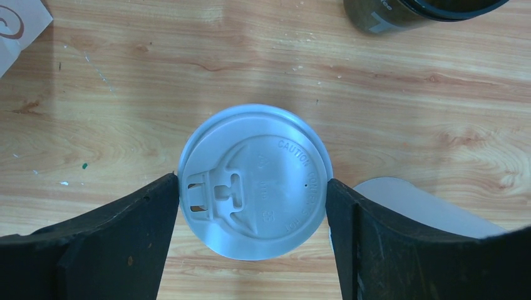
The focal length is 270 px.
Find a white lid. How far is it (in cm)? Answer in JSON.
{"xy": [255, 165], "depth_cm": 14.1}
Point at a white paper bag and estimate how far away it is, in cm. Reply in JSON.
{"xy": [24, 15], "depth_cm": 19.3}
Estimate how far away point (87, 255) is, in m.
0.072
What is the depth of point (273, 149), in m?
0.140
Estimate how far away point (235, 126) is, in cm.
13.8
